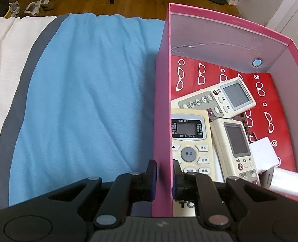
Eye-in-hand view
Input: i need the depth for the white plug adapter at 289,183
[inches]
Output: 6.4
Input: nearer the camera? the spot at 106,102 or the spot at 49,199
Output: spot at 49,199
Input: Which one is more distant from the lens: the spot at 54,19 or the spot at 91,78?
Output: spot at 54,19
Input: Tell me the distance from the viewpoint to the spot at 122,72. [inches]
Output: 10.6
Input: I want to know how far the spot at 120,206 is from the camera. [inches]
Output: 2.7
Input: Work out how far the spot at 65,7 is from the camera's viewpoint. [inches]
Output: 38.1
